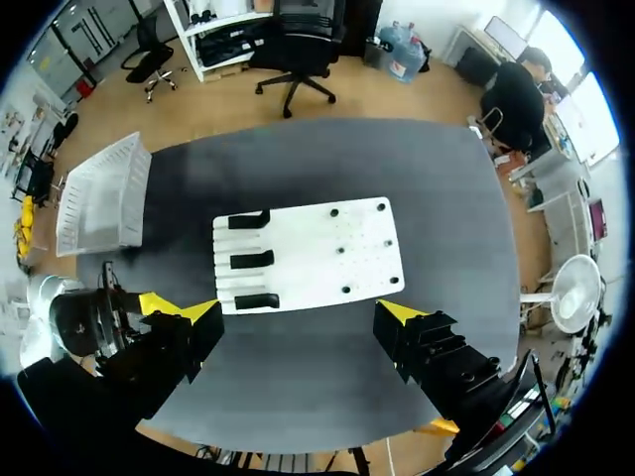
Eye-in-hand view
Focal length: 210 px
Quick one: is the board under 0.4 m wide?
yep

